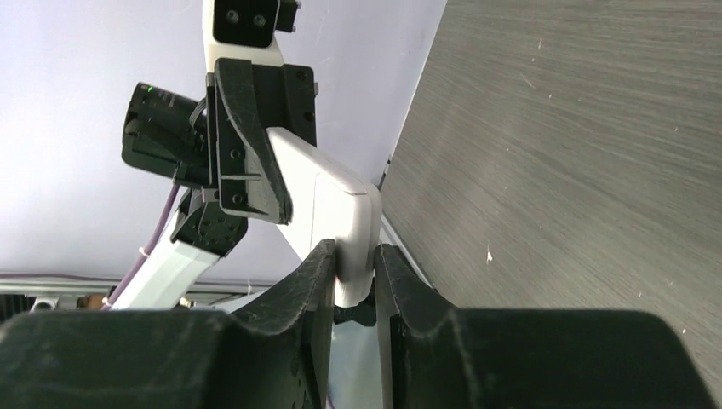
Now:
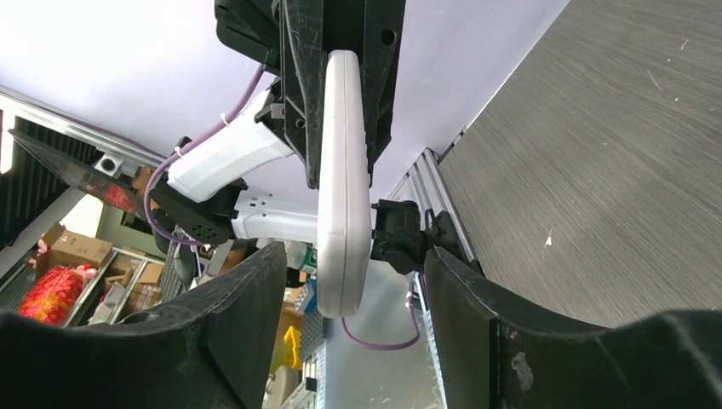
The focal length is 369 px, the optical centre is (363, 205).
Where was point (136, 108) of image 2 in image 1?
[56, 242]
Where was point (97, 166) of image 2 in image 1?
[31, 312]
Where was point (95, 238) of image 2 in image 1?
hidden
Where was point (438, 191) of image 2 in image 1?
[385, 227]
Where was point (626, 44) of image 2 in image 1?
[496, 51]
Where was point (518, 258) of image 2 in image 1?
[469, 279]
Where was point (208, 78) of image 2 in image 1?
[122, 190]
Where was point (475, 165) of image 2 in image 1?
[407, 193]
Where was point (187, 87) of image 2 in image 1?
[103, 205]
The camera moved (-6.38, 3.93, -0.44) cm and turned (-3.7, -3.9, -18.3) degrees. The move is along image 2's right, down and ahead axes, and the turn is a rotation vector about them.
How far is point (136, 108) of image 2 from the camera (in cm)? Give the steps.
Match in image 1: (56, 242)
Lens distortion: small
With the camera's turn undone = (56, 242) rotated by (3.7, 3.9, 18.3) degrees = (102, 128)
Parallax in x = 102 - 136 = -34 px
Pixels from centre = 102 - 363 = -261 px
Depth = (focal length * move right - pixels from centre * move ahead) / parallax = (369 * (-6.38) - (-261) * (-0.44)) / (-34) = (-2354.22 - 114.84) / (-34) = -2469.06 / (-34) = 72.6 cm
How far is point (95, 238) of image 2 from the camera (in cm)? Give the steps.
Match in image 1: hidden, so can't triangulate
Depth by eye: about 341.4 cm
